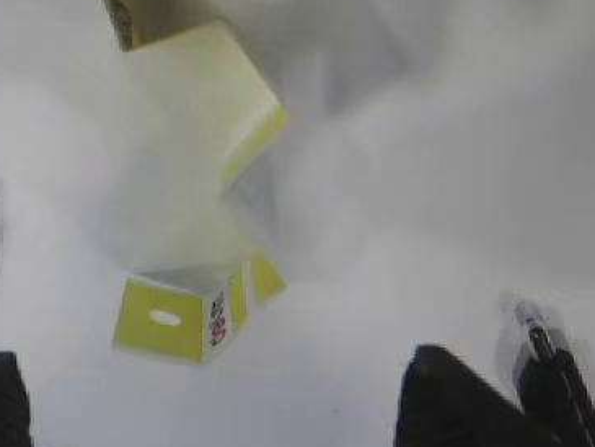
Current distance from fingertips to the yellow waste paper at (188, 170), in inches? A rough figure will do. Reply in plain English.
The Euclidean distance from the gripper fingertips to the yellow waste paper at (188, 170) is 3 in.
